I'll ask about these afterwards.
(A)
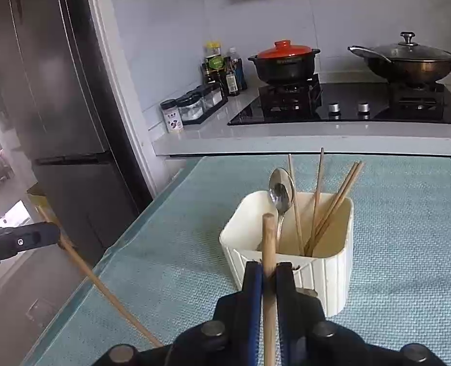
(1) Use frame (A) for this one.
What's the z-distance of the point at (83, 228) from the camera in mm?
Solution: 1500
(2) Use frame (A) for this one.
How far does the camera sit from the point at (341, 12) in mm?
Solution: 985
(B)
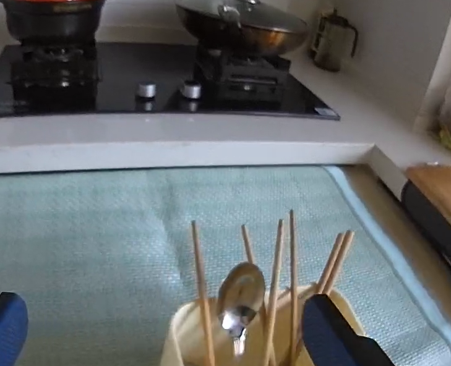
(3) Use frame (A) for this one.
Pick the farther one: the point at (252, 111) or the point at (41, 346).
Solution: point at (252, 111)
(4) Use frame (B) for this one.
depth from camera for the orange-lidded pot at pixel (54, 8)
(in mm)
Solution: 610
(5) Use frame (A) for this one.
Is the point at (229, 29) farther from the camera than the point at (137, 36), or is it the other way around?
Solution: point at (229, 29)
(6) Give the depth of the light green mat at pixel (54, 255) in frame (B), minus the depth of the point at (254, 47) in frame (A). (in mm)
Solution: -783
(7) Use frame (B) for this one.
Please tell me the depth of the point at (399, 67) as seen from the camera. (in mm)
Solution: 930
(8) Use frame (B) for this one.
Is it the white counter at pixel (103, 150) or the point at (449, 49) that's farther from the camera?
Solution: point at (449, 49)
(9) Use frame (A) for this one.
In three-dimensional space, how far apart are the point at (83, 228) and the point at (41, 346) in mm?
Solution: 1164
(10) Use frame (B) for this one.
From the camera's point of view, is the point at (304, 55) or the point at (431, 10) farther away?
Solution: point at (304, 55)
